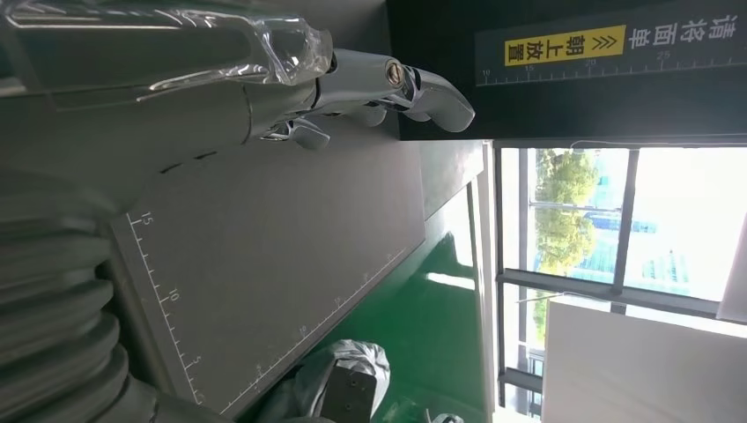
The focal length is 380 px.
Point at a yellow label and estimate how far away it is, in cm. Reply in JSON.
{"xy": [589, 43], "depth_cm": 26.2}
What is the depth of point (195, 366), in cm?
20.7
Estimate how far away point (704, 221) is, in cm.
124.2
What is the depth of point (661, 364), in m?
1.337
